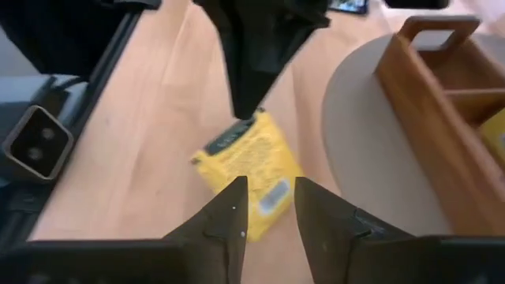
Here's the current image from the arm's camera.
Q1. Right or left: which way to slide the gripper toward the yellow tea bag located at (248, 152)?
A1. left

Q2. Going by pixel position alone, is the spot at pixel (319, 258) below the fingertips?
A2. yes

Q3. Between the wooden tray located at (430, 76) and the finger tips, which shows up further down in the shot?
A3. the finger tips

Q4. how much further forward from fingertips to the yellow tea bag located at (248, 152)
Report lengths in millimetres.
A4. about 67 millimetres

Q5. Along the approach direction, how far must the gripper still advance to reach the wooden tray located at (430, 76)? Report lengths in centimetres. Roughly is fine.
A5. about 12 centimetres

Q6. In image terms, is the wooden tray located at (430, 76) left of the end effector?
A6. no

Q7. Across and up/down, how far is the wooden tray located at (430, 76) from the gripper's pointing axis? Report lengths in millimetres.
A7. 140 millimetres to the right; 34 millimetres up

